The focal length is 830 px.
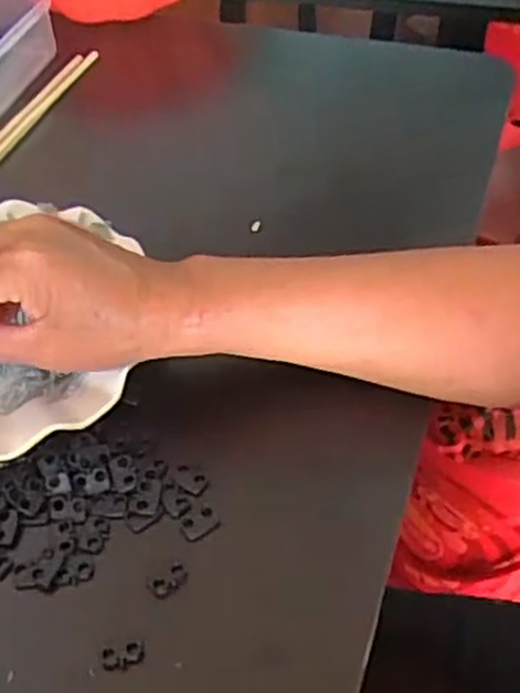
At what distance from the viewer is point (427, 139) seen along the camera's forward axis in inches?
27.01

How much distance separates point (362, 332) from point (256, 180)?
34.3 cm

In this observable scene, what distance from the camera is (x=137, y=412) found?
0.433 meters

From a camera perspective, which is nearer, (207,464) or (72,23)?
(207,464)

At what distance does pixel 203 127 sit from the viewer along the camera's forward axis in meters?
0.696

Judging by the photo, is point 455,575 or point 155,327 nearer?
point 155,327

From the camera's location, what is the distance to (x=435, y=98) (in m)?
0.665

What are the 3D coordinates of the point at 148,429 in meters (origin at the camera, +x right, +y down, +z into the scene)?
(-0.058, 0.043, 0.430)

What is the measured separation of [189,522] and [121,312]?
4.13 inches

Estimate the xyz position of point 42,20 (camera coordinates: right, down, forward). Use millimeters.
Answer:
(-178, -267, 660)

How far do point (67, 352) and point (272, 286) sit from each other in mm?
104

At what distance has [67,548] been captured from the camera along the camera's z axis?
0.389m

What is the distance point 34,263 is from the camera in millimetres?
369

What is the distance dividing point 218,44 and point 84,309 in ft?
1.244

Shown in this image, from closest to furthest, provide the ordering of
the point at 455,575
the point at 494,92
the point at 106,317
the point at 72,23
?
1. the point at 106,317
2. the point at 494,92
3. the point at 72,23
4. the point at 455,575

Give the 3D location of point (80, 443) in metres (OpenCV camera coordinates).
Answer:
(-0.091, 0.049, 0.414)

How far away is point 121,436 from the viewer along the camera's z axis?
427mm

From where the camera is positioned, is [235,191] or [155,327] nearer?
[155,327]

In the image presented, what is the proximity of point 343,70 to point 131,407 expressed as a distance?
0.373 metres

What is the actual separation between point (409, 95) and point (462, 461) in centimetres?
39.2

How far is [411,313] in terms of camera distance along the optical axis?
1.320 feet

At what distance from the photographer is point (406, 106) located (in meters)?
0.670

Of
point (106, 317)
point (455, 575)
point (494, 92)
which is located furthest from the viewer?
point (455, 575)
